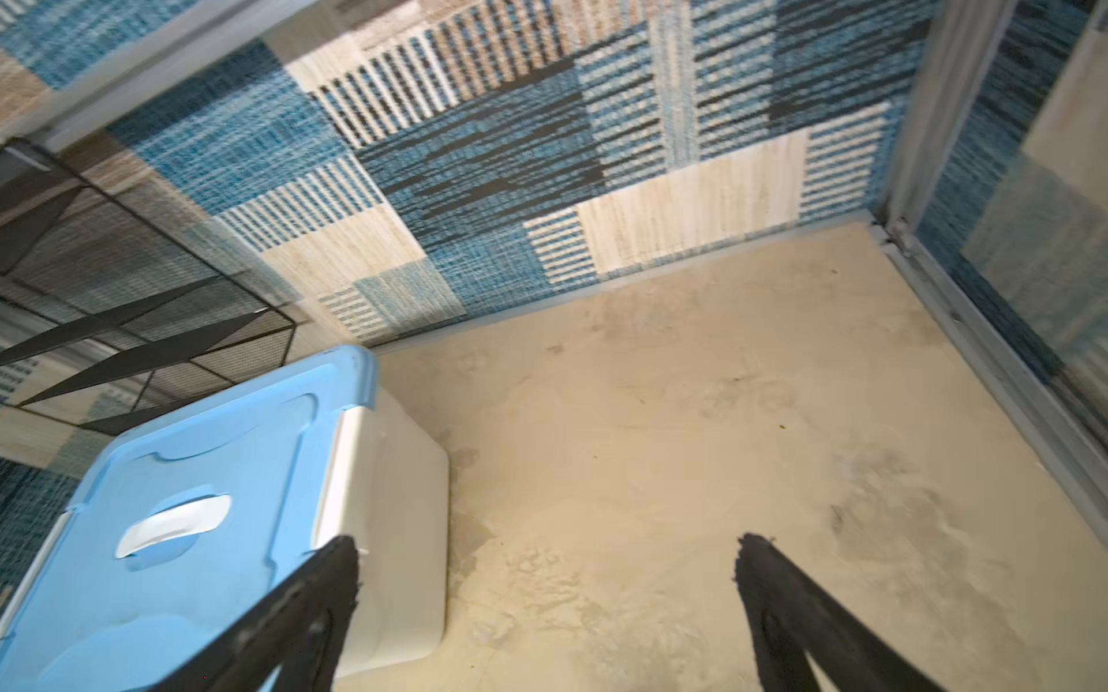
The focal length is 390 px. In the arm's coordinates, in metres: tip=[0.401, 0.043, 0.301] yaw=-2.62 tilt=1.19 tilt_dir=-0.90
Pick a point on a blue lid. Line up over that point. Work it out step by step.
Blue lid: pixel (198, 456)
Where the gripper would land: (675, 645)
Offset right in the image ≈ -0.362 m
Offset up in the image ≈ 0.129 m
Image right, in the arm's axes = (cos(yaw), sin(yaw)) = (cos(-2.62), sin(-2.62)) = (-0.867, -0.498)
Image up, in the arm's axes = (-sin(yaw), cos(yaw)) = (0.498, -0.867)
Move = offset right * image right + offset up * image up = -0.362 * (-0.867, -0.498) + 0.129 * (0.498, -0.867) = (0.378, 0.068) m
Goal = tip + move = (0.401, 0.043) + (0.378, 0.068) = (0.779, 0.111) m
Distance to move = sqrt(0.378^2 + 0.068^2) = 0.384 m
Lined up already (within 0.02 m)? 0.384 >= 0.02, so no
